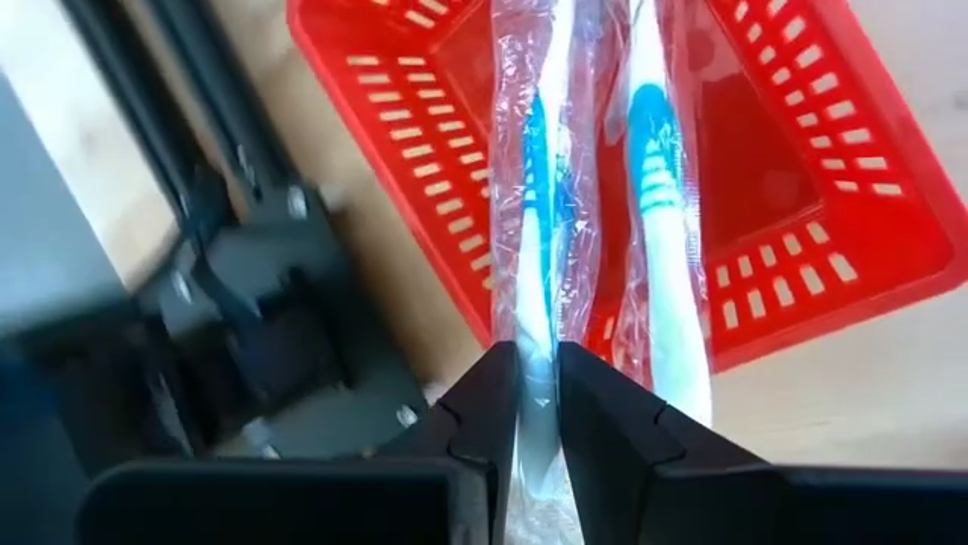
* **fingertips to the red basket at column 787, row 182 (cm):** 11
